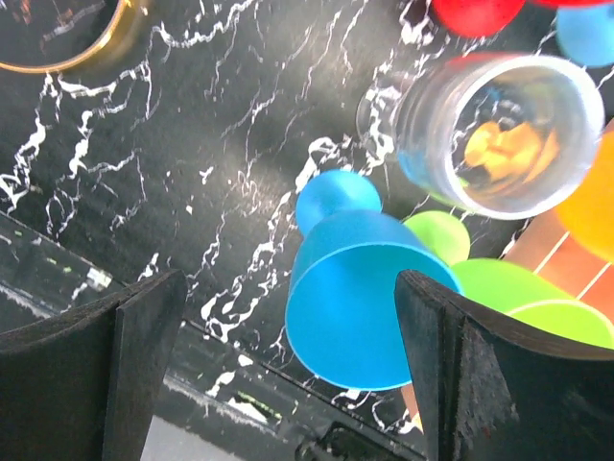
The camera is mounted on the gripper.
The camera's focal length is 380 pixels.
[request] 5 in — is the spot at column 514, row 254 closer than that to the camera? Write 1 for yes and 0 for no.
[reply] 0
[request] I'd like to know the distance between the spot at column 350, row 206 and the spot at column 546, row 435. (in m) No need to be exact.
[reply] distance from the spot at column 350, row 206 to the spot at column 546, row 435 is roughly 0.26 m
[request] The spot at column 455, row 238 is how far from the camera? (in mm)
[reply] In this image, the depth of the spot at column 455, row 238 is roughly 334 mm.
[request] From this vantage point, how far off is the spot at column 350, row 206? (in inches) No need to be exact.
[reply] The spot at column 350, row 206 appears at a camera distance of 13 in.
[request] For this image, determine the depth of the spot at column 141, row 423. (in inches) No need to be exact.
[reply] The spot at column 141, row 423 sits 4 in from the camera.
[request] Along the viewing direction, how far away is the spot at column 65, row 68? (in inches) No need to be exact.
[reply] In camera coordinates, the spot at column 65, row 68 has a depth of 11 in.
